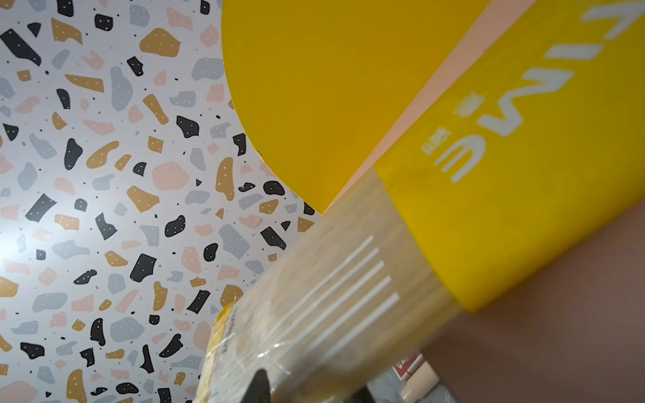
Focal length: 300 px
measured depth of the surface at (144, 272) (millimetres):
562
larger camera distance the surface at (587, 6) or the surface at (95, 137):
surface at (95, 137)
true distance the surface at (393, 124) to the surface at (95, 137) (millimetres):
535
